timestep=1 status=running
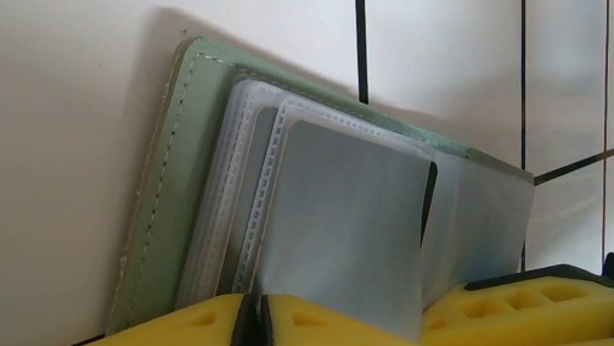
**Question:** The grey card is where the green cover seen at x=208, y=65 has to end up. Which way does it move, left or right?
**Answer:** right

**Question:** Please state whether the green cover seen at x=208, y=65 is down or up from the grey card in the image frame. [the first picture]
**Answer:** up

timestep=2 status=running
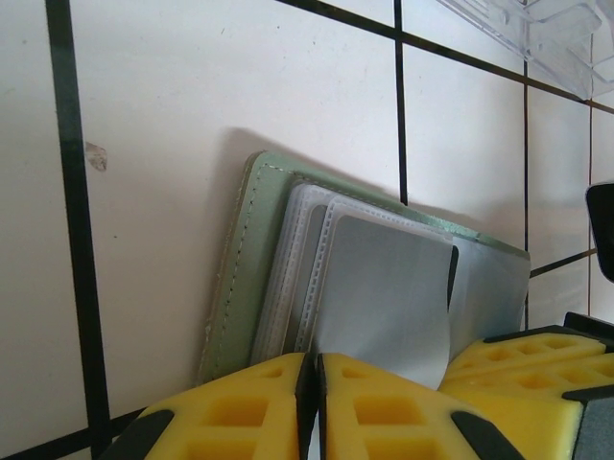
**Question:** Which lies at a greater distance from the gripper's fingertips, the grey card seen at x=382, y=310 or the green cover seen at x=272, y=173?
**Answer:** green cover

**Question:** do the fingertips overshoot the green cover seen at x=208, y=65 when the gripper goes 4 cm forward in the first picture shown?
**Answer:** Yes.

